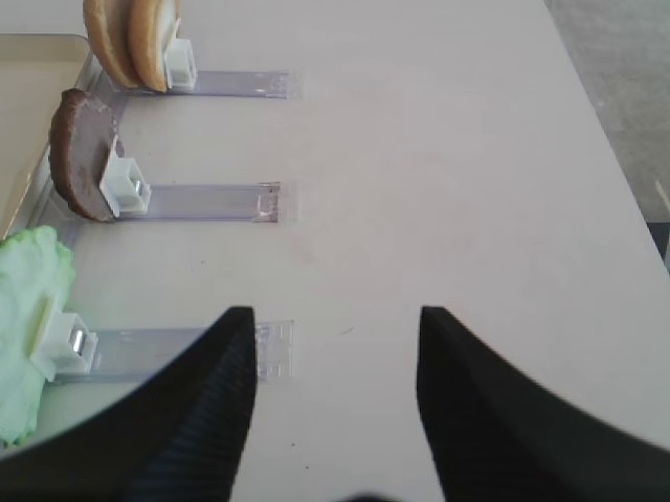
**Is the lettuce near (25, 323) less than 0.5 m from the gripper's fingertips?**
yes

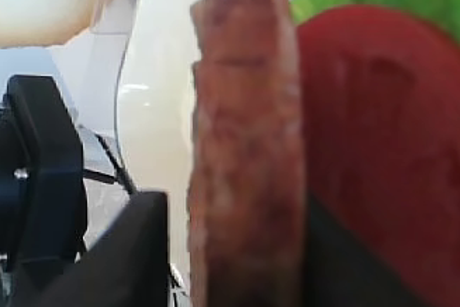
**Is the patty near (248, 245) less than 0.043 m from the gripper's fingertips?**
yes

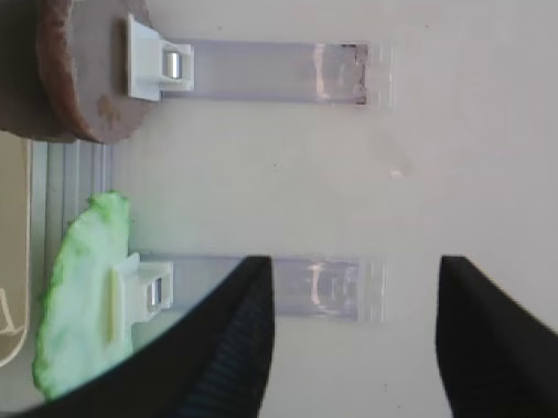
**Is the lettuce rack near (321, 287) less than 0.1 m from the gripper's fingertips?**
no

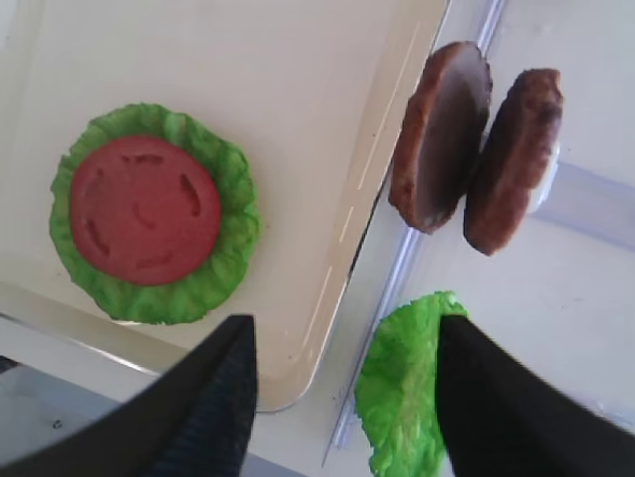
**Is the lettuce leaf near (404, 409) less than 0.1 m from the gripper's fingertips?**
no

